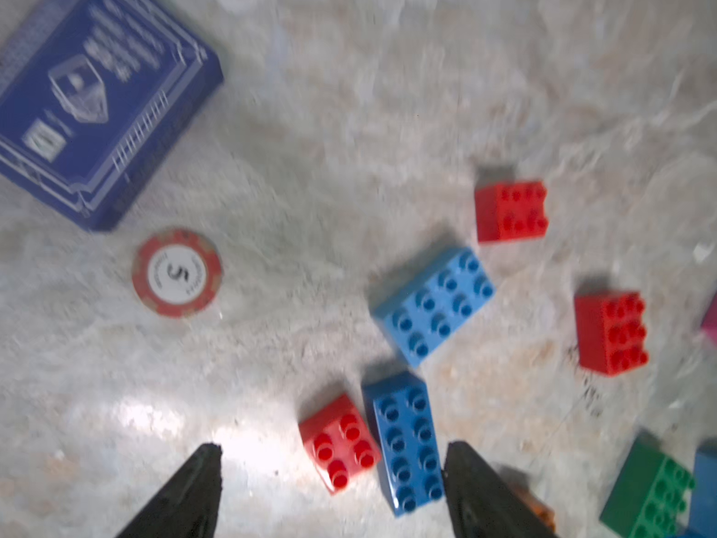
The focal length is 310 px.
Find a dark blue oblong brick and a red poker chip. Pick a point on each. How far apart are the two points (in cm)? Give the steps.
Dark blue oblong brick: at (409, 441), depth ≈ 16.9 cm
Red poker chip: at (177, 271), depth ≈ 15.2 cm
Gap in the image plane ≈ 14.6 cm
Depth gap = 16.9 − 15.2 = 1.7 cm
Total distance = √(gap in the image plane² + depth gap²) = √(14.6² + 1.7²) = 14.7 cm
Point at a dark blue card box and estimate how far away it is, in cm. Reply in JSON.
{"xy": [83, 105], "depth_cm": 12.4}
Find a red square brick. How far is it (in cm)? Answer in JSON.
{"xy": [339, 443], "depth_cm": 15.7}
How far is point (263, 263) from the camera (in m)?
0.164
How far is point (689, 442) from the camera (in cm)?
25.2
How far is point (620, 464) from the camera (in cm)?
23.5
